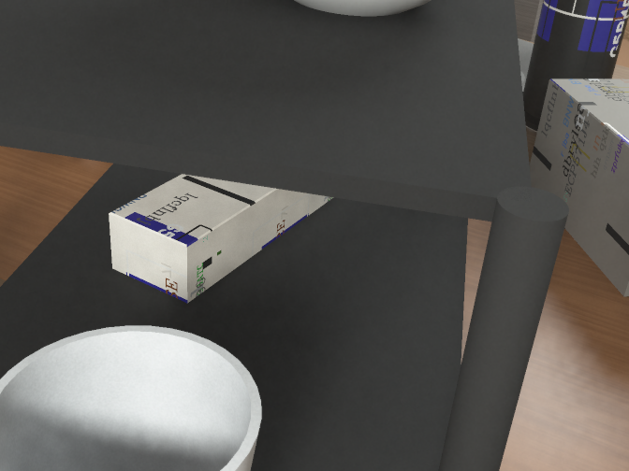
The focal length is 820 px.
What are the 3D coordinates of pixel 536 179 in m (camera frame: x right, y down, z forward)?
(0.156, -0.039, 0.571)

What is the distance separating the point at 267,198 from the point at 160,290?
0.255 feet

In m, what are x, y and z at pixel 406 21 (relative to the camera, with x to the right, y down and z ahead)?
(0.043, -0.100, 0.380)

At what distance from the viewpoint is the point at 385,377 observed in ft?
1.27

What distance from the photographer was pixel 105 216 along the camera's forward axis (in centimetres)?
49.4

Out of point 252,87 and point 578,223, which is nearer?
point 252,87

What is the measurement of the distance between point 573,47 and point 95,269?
1.289 feet

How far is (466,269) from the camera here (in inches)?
19.12

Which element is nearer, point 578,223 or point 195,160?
point 195,160

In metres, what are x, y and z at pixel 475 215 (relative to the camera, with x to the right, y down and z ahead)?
(0.047, -0.006, 0.241)

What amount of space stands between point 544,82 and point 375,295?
292 millimetres

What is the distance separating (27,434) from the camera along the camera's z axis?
0.820ft

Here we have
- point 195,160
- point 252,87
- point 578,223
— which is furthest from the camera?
point 578,223

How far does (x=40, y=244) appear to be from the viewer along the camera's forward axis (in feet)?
1.52

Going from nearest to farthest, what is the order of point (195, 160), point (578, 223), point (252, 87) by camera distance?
point (195, 160), point (252, 87), point (578, 223)

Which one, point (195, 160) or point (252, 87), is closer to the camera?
point (195, 160)

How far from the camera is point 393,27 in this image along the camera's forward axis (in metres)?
0.37

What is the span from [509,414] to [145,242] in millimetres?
223

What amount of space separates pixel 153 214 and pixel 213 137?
182mm

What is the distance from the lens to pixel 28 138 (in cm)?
25.6

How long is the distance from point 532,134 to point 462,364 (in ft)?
1.45

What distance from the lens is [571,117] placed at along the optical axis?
1.709ft

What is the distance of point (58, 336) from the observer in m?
0.40
